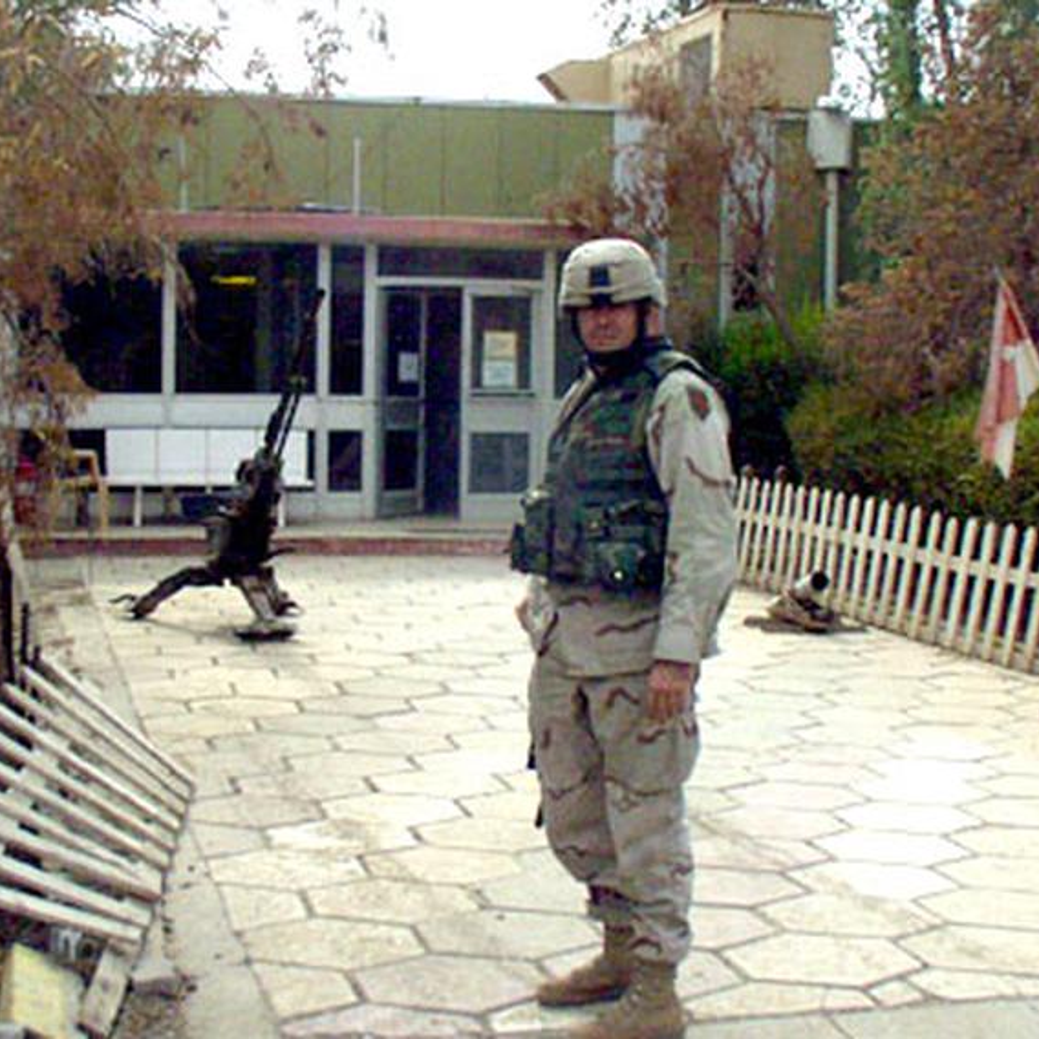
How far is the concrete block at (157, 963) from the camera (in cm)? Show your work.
Edges: (157, 921), (157, 995)
Actual size ≈ 19.5 cm
Size in pixels = 995 − 921 = 74 px
Focal length ≈ 1760 px
Distance = focal length × actual size ÷ size in pixels = 1760 × 19.5 ÷ 74 = 463.8 cm
